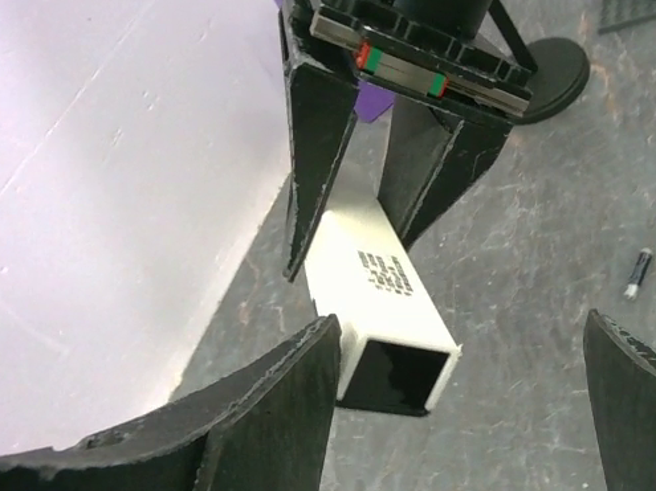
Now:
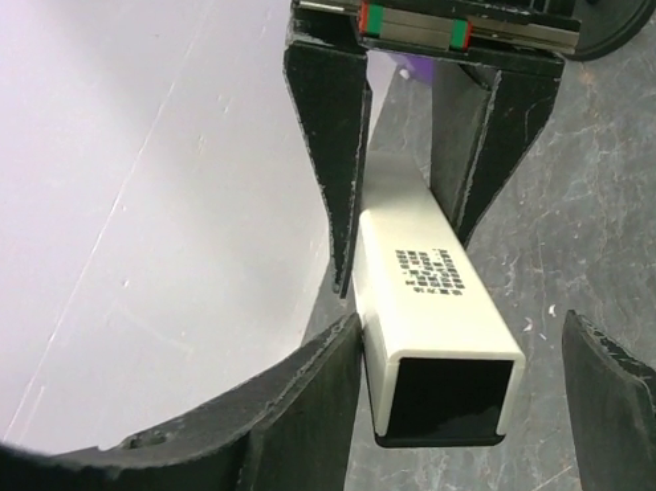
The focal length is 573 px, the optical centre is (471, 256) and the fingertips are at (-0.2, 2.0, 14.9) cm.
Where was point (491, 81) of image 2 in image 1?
[453, 126]
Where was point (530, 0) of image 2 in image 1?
[496, 68]
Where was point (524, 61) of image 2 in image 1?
[483, 116]
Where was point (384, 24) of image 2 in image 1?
[380, 65]
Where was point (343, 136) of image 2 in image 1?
[326, 147]
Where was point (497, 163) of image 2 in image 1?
[445, 193]
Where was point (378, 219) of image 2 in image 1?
[341, 219]
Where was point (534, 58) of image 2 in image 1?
[492, 116]
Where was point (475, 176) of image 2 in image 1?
[424, 200]
